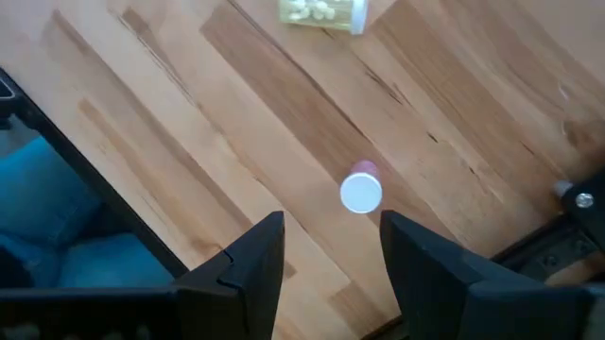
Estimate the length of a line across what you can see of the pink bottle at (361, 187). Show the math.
True size ≈ 2.7 cm
Endpoints: (339, 187), (381, 187)
Apparent size = 381 − 339 = 42 px
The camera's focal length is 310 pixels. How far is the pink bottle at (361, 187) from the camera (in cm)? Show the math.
Depth = focal length × true size ÷ apparent size = 310 × 2.7 ÷ 42 = 19.9 cm
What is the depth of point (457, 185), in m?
0.242
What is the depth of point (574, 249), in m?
0.217
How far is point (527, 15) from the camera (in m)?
0.207
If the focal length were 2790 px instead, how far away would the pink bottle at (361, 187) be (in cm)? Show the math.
Depth = focal length × true size ÷ apparent size = 2790 × 2.7 ÷ 42 = 179.4 cm
